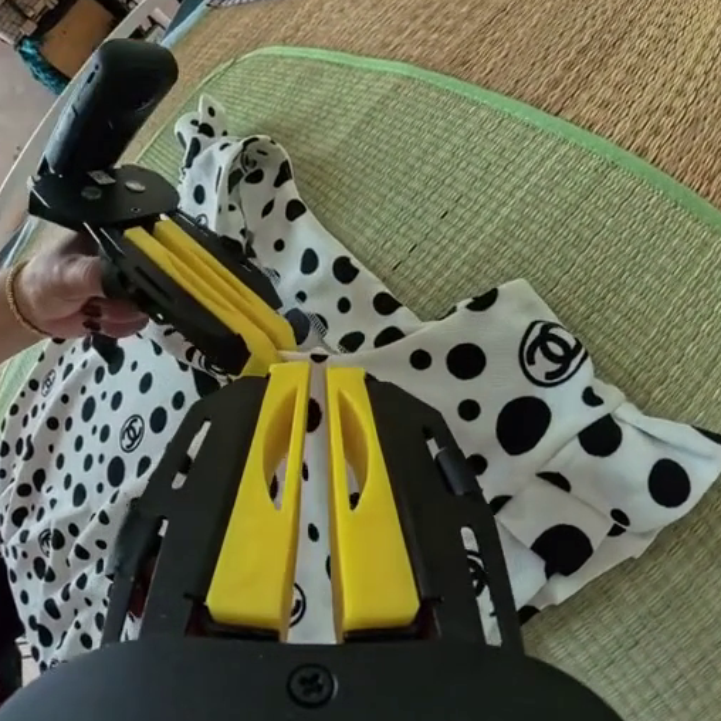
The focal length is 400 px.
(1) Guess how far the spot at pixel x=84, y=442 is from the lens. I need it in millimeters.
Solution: ~350mm.
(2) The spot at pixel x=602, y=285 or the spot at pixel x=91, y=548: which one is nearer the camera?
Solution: The spot at pixel x=602, y=285.
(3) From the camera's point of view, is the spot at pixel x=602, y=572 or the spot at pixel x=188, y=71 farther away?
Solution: The spot at pixel x=188, y=71.
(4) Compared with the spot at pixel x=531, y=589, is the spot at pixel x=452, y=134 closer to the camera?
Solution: No.
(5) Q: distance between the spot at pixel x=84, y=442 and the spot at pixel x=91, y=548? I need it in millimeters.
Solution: ~114mm.
